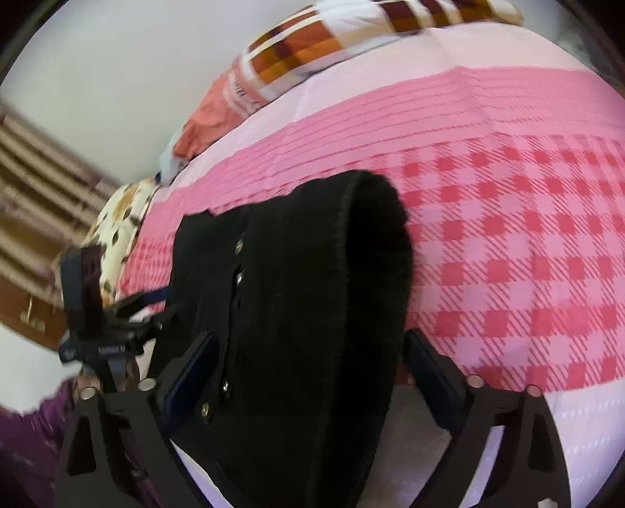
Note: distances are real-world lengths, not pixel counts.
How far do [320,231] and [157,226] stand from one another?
1.918ft

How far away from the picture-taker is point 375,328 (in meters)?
0.102

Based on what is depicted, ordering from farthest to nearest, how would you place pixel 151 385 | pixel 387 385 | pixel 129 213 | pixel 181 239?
1. pixel 129 213
2. pixel 181 239
3. pixel 387 385
4. pixel 151 385

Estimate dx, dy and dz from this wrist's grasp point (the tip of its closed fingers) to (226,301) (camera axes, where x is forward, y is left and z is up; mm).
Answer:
(13, 53, 14)

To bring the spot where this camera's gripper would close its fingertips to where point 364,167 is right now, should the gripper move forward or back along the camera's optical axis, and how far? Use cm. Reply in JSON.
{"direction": "forward", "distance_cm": 4.9}

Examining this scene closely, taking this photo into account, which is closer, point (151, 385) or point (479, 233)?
point (151, 385)

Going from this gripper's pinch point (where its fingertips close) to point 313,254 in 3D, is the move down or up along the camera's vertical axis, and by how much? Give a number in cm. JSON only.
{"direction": "up", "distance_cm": 4.0}

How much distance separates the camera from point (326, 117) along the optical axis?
0.251 m

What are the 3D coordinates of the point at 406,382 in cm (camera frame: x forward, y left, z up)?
(10.3, -4.7, -5.8)

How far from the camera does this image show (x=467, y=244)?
11.0 cm

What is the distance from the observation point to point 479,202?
11.2 cm

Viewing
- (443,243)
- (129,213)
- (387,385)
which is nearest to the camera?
(387,385)

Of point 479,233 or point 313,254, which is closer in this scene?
point 313,254

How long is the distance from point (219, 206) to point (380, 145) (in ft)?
0.749

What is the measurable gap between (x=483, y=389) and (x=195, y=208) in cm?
43.3

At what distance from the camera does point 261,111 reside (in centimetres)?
41.1

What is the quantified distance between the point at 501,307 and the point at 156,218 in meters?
0.691

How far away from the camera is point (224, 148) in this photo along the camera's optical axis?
0.438 metres

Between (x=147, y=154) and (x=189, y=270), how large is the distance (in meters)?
0.943

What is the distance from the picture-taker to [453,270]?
111mm

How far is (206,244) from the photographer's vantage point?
0.195 meters

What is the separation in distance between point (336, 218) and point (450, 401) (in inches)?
2.86

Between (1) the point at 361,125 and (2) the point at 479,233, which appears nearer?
(2) the point at 479,233

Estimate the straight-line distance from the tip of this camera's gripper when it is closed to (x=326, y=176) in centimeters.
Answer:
13.6

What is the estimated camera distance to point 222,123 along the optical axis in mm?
470

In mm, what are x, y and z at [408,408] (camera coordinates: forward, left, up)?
(96, -48, -70)

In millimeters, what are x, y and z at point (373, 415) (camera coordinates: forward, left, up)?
(92, -28, -68)
